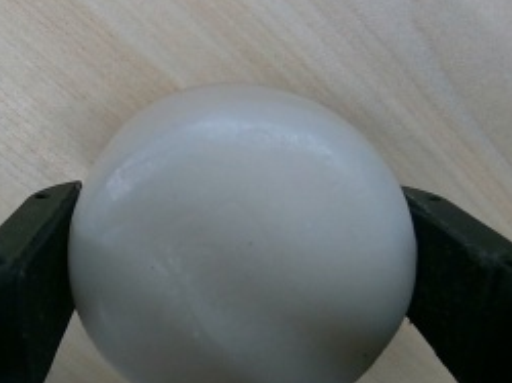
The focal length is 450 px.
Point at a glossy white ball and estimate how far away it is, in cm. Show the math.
Pixel: (240, 252)
Edges: (105, 152), (375, 355)
Apparent size = sqrt((375 - 105)^2 + (355 - 152)^2) = 338 px
Real size: about 6.0 cm
Distance from the camera = focal length * real size / apparent size = 450 * 6.0 / 338 = 8.0 cm
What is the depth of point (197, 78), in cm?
11.8
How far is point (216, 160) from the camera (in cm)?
7.1
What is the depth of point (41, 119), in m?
0.121
